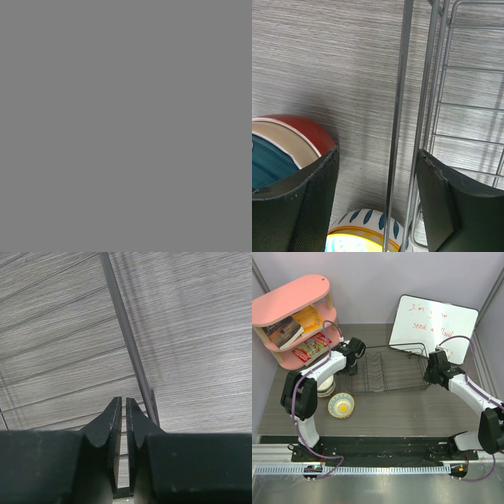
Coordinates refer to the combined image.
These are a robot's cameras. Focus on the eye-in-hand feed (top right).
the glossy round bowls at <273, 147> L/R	Left.
